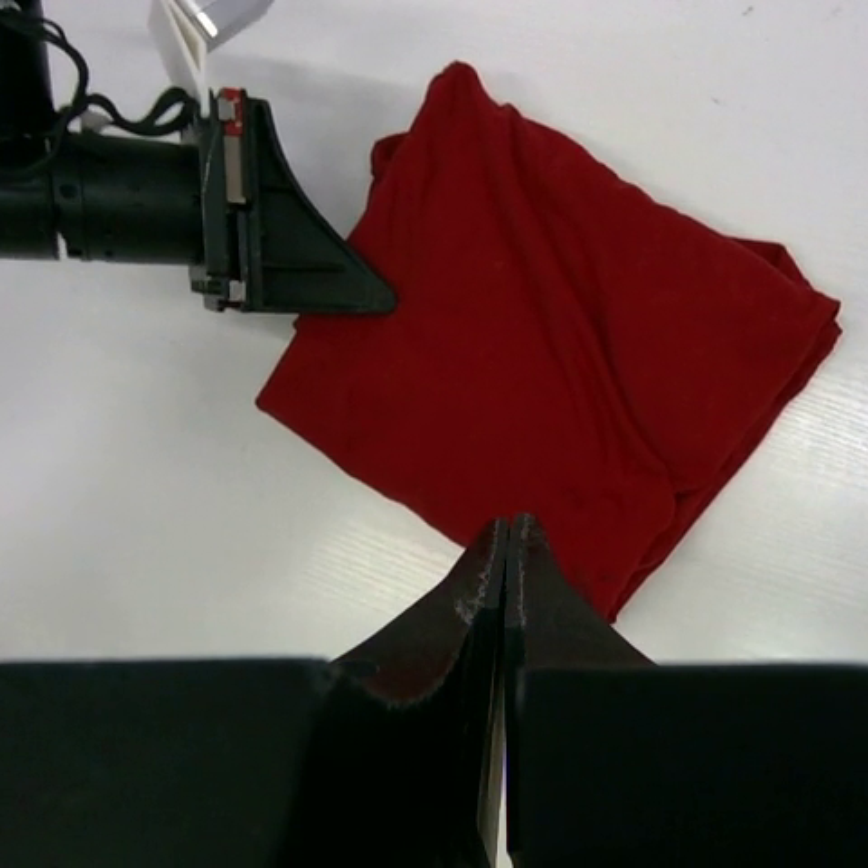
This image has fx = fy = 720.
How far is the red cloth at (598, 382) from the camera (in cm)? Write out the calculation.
Real span ≈ 24.0 cm
Endpoints: (351, 240), (739, 463)
Span in pixels = √((739 - 351)² + (463 - 240)²) = 448 px
Distance from the camera = focal length × real span / span in pixels = 720 × 24.0 / 448 = 38.6 cm
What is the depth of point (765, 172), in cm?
37.8
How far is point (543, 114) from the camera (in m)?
0.398
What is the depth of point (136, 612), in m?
0.439
